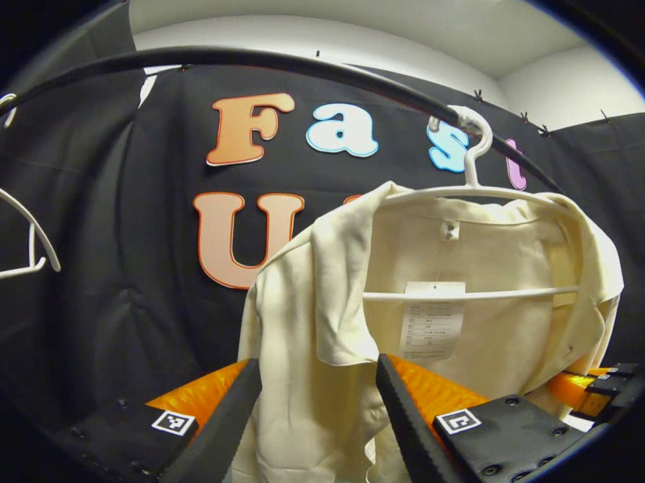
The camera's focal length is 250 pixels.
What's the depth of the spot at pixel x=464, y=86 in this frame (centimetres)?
Roughly 94.0 centimetres.

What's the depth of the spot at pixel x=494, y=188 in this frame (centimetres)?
Roughly 17.0 centimetres.

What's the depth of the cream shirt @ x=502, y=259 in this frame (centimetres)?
Roughly 17.3 centimetres.

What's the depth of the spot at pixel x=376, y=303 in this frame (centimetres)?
Roughly 19.0 centimetres.

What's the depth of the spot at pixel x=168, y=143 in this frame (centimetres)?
Roughly 73.7 centimetres.

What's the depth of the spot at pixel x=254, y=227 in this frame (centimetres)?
Roughly 74.2 centimetres.

